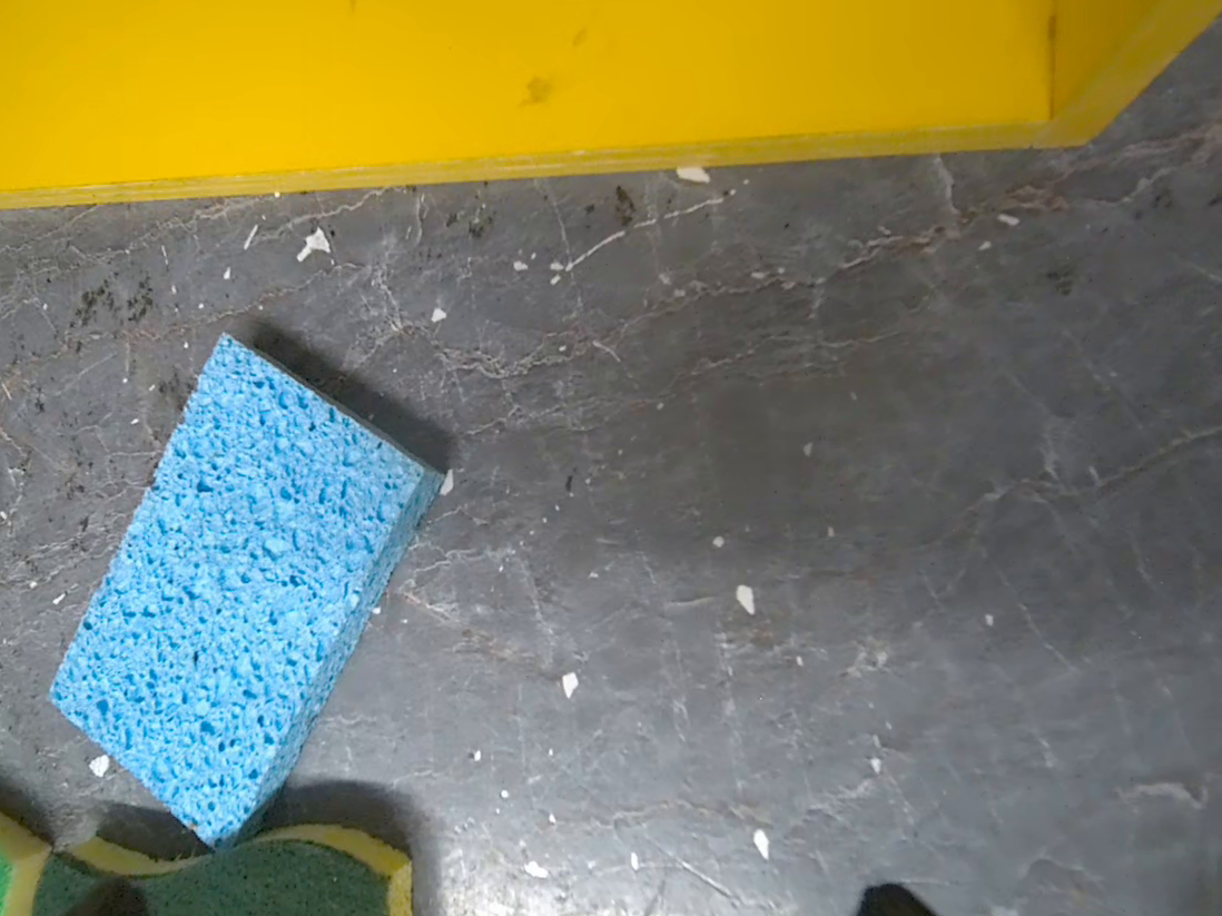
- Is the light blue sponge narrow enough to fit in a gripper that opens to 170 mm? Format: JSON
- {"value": true}
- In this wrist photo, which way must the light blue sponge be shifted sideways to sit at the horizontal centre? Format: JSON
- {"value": "right"}
